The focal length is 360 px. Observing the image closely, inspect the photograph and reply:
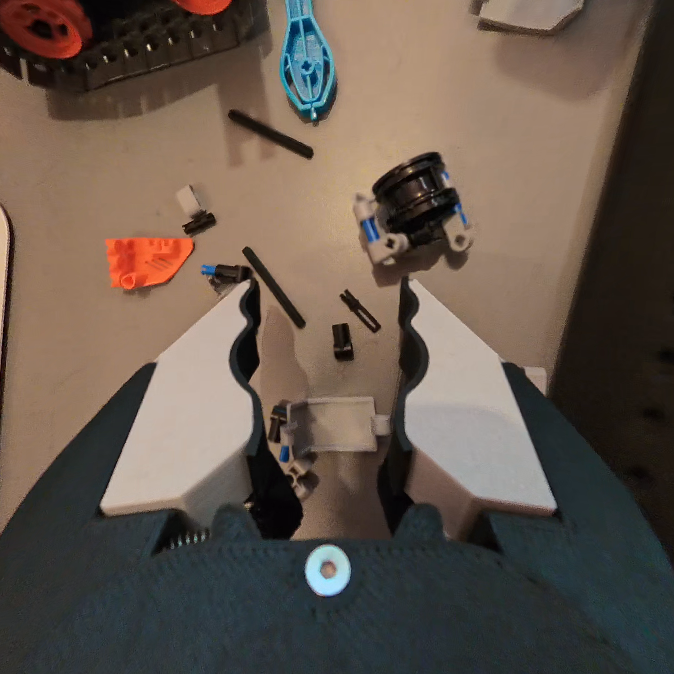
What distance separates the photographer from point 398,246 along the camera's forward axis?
0.475ft

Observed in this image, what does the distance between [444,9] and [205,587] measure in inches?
8.88

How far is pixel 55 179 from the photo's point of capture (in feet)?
0.618

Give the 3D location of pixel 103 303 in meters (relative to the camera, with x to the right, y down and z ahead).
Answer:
(-0.122, -0.018, 0.185)

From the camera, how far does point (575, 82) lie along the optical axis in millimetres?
154

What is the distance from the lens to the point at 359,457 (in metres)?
0.169

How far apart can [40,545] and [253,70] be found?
0.664 feet

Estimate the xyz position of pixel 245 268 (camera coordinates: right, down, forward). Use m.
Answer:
(-0.044, -0.033, 0.169)

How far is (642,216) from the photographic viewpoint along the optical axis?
5.29 inches

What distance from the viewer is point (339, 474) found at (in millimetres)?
170

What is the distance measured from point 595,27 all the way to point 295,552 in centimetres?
22.5

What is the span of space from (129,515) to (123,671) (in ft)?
0.075

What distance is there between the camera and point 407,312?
0.399 ft

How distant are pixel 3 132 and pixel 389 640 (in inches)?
11.21

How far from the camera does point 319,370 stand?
0.171 m

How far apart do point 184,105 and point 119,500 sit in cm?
19.2

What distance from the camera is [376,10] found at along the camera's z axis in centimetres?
16.5

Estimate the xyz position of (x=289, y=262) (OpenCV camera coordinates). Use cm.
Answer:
(-2.3, -3.6, 17.2)
